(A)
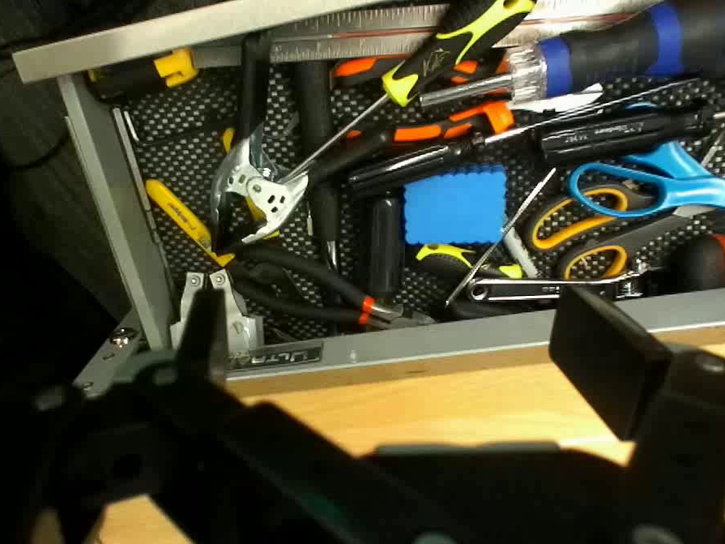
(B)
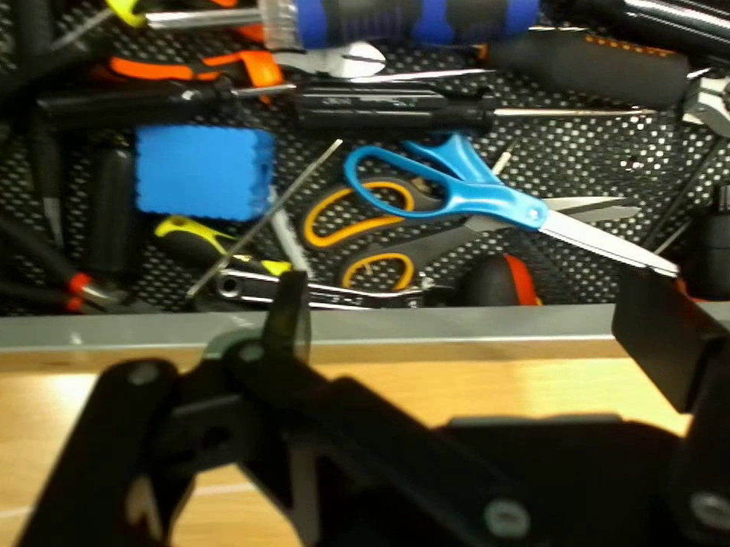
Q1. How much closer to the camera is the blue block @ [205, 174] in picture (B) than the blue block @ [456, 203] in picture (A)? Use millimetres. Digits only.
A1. 87

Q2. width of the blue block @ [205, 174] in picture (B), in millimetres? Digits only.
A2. 49

